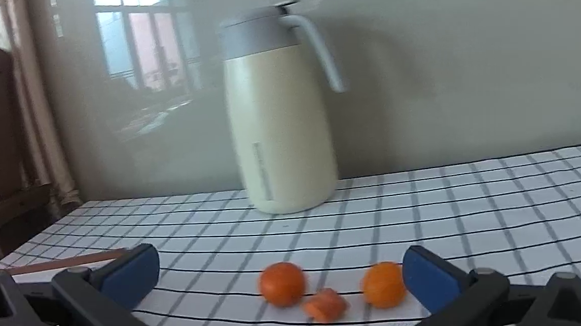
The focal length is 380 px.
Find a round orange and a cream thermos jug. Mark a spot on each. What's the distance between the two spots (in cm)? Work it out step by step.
Round orange: at (382, 284), depth ≈ 27.7 cm
Cream thermos jug: at (281, 133), depth ≈ 47.3 cm
Difference in the image plane ≈ 15.2 cm
Depth difference = 47.3 - 27.7 = 19.6 cm
Distance = √(difference in the image plane² + depth difference²) = √(15.2² + 19.6²) = 24.8 cm
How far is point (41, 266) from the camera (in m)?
0.38
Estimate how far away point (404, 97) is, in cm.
54.7
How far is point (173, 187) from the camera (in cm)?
71.3
